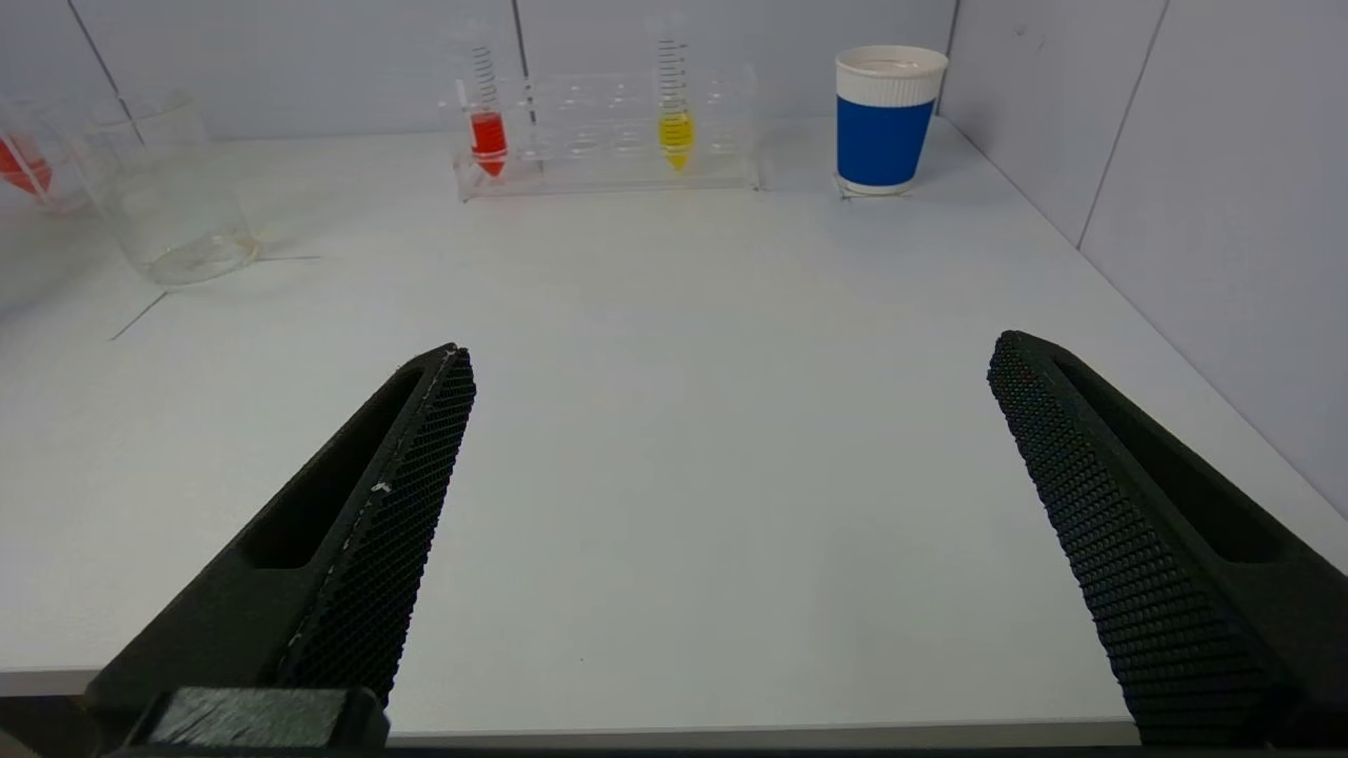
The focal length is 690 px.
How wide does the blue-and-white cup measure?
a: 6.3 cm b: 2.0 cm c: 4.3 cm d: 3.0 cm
a
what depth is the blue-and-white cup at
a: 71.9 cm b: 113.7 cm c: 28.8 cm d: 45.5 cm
d
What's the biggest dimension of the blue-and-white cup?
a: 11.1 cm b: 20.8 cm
a
